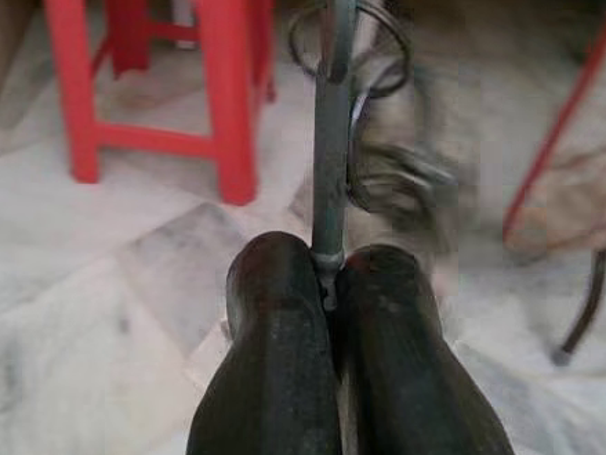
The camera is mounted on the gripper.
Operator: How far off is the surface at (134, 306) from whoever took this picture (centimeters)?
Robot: Looks like 84.9 cm.
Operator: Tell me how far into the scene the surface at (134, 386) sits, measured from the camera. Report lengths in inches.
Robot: Somewhere near 30.3 in.
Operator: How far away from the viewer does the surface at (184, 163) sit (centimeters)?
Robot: 104.3 cm, roughly.
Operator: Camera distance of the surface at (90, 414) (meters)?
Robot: 0.740 m, roughly.
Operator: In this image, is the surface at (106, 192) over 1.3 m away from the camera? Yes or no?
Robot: no
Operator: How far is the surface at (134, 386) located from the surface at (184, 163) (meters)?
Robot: I'd say 0.437 m.
